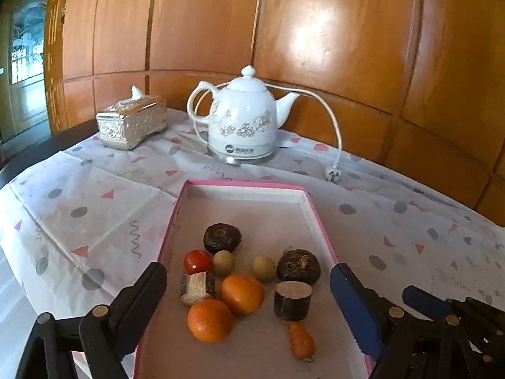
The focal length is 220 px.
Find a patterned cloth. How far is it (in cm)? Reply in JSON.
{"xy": [68, 209], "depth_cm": 27.9}
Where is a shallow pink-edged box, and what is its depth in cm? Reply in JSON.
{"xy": [247, 189], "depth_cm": 34.2}
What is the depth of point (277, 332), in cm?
18.2
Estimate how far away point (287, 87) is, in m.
0.507
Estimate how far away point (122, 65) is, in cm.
62.6
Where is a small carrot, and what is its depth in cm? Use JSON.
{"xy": [301, 342], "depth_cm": 16.0}
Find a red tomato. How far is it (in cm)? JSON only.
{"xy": [198, 262], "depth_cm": 21.5}
